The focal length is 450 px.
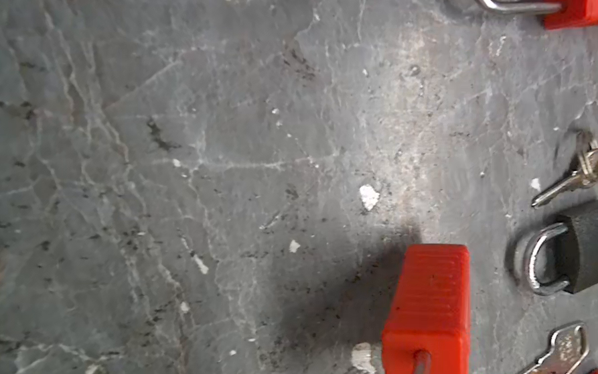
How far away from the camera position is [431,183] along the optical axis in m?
0.148

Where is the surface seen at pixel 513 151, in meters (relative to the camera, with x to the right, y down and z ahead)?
(0.080, -0.013, 0.156)

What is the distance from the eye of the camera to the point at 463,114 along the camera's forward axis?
148mm

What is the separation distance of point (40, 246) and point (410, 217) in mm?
100

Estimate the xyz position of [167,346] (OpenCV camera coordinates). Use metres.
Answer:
(-0.034, 0.041, 0.133)

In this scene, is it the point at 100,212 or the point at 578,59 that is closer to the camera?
the point at 100,212

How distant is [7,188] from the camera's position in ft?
0.394

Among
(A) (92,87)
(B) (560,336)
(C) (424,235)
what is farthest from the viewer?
(B) (560,336)

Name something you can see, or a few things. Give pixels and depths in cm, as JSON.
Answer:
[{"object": "black padlock", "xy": [590, 246], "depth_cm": 15.6}]

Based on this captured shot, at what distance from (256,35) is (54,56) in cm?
4.5

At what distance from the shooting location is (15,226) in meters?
0.121

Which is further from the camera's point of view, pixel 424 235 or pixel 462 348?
pixel 424 235

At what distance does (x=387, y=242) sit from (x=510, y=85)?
2.74 inches

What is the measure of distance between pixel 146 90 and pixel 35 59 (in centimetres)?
2.2

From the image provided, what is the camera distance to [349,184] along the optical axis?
0.462 feet

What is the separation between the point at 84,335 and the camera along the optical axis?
0.419ft

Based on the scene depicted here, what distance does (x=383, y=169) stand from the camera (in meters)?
0.143

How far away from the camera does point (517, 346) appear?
16.8 cm
